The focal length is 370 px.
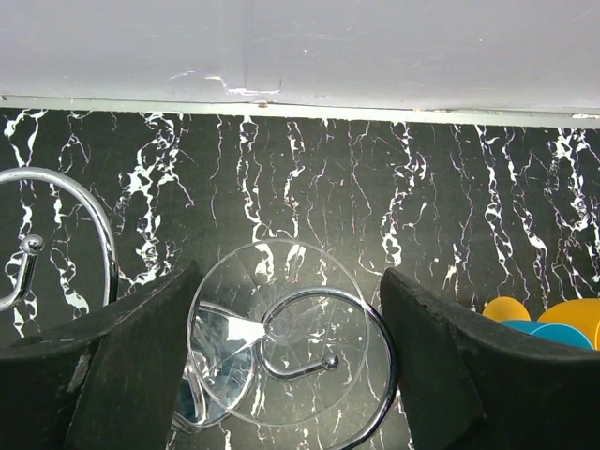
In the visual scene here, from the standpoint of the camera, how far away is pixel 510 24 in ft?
1.244

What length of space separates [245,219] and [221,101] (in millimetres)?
160

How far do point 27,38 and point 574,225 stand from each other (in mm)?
721

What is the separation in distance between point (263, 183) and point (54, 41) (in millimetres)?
267

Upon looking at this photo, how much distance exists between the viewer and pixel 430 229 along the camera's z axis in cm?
49.5

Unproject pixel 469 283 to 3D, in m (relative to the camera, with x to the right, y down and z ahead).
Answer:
(0.237, 0.075, 0.491)

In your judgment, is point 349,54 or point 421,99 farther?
point 421,99

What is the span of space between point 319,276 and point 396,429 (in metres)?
0.211

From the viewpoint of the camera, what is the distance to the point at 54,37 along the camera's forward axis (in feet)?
1.206

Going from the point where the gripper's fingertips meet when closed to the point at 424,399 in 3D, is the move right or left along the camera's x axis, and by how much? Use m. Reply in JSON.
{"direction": "right", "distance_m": 0.039}

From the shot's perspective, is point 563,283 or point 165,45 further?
point 563,283

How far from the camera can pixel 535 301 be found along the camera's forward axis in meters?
0.501

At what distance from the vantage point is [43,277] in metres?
0.417

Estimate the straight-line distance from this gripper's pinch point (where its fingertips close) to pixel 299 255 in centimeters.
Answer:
31.0

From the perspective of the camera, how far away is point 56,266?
420mm

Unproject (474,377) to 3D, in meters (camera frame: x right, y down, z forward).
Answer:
(0.037, 0.031, 0.074)

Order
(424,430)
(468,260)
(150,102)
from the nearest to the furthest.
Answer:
(424,430) < (150,102) < (468,260)

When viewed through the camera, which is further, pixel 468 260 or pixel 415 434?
pixel 468 260

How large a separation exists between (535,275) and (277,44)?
1.498ft

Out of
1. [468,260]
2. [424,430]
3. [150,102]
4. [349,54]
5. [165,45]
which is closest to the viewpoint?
[424,430]

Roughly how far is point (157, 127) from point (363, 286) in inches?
13.03

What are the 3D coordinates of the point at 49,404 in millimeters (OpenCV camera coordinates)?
(-41, 30, 61)

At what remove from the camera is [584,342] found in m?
0.323

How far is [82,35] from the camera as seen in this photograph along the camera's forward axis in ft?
1.203

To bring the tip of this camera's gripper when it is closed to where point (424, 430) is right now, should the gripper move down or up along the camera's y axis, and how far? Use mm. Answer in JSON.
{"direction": "down", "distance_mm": 39}

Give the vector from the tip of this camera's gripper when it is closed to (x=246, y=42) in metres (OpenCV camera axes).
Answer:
(-0.049, -0.217, 0.242)

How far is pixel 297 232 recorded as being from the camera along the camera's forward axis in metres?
0.468
